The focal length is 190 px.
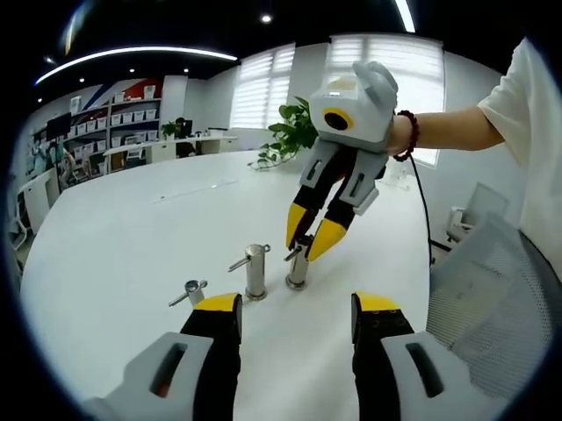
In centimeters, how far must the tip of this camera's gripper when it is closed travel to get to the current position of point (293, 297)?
9.4

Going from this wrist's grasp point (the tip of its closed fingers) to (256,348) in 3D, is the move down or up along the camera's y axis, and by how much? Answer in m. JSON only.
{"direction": "down", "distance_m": 0.065}

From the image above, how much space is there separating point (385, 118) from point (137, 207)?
504 mm

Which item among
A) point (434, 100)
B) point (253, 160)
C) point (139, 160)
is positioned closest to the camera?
point (253, 160)

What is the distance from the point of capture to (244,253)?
263 mm

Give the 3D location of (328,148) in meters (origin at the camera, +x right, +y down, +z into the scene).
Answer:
(0.038, -0.070, 0.189)

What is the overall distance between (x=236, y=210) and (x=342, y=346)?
330 millimetres

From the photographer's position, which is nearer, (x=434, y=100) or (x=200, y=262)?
(x=200, y=262)

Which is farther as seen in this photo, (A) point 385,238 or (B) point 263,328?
(A) point 385,238

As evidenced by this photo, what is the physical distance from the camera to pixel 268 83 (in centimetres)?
295.5

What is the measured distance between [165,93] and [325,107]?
566.6cm

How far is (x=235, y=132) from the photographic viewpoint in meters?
3.75

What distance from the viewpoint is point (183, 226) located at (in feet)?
0.98

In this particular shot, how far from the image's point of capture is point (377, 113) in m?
0.12

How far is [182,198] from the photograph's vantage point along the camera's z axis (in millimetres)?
409

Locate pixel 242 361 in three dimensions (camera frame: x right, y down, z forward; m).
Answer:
(-0.045, 0.130, 0.119)

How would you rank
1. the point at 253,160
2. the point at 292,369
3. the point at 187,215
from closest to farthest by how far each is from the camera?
the point at 292,369
the point at 187,215
the point at 253,160

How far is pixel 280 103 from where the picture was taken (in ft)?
9.58

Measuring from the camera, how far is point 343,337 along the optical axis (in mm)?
154

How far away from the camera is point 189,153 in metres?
3.35

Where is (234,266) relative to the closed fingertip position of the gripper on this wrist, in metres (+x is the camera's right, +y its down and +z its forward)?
(-0.057, -0.012, 0.040)

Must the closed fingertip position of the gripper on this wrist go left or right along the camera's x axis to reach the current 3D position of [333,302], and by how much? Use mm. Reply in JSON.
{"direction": "right", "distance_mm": 43}

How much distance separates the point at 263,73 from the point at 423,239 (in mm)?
4011

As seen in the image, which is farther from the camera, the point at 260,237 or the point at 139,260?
the point at 260,237

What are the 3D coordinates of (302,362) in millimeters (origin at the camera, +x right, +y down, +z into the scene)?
(8, 133, 127)

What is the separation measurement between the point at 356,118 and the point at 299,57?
343.8 centimetres

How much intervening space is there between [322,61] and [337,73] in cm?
35.1
